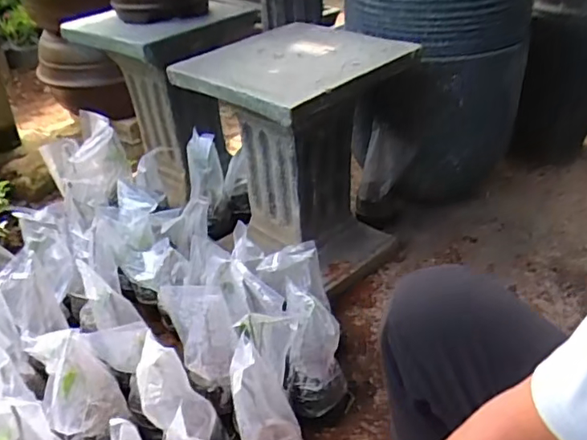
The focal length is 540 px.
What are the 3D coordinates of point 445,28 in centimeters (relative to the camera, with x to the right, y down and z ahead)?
(30.6, -38.6, 108.9)

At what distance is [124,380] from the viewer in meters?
0.837

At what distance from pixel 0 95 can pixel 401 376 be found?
1.496 m

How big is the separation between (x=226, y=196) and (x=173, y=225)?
21.2cm

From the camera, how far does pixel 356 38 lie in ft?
3.590

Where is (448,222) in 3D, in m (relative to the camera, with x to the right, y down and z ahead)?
(0.392, 0.007, 1.367)

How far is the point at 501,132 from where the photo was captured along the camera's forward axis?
4.150 ft

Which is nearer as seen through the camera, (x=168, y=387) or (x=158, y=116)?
(x=168, y=387)

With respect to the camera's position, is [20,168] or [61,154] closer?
[61,154]

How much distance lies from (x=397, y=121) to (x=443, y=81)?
0.123m

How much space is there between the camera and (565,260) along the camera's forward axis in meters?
1.191

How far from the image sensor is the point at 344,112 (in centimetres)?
98.7

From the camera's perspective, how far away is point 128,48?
43.64 inches

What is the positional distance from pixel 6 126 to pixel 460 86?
1304 millimetres

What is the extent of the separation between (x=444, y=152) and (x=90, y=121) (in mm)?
898

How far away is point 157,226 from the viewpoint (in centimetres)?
109.6

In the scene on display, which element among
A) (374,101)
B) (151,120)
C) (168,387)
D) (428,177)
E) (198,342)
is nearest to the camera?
(168,387)

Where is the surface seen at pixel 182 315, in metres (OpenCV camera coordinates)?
(-0.172, 0.149, 0.839)

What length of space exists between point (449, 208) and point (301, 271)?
638 millimetres

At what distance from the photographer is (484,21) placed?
109.0cm

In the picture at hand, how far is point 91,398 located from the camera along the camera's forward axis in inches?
28.72

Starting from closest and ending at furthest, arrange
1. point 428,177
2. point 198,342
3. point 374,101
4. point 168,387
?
point 168,387, point 198,342, point 374,101, point 428,177

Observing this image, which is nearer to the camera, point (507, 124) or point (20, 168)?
point (507, 124)
